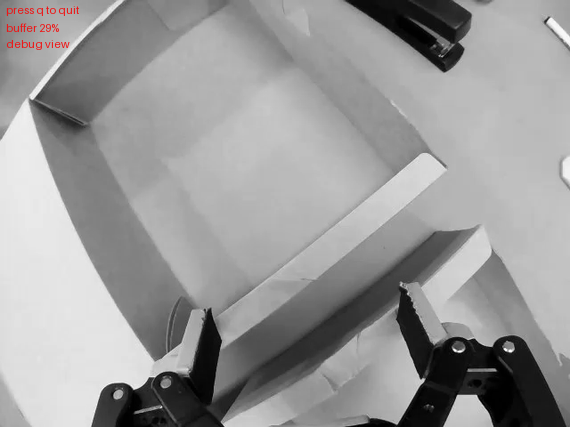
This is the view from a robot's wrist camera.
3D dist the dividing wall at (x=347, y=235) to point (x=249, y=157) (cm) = 12.7
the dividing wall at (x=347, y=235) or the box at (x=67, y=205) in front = dividing wall
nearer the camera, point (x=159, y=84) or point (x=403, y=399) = point (x=403, y=399)
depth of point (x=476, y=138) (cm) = 22.4
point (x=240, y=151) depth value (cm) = 24.7
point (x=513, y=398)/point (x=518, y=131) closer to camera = point (x=513, y=398)
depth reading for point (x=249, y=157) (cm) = 24.6
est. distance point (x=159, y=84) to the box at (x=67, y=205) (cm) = 14.4
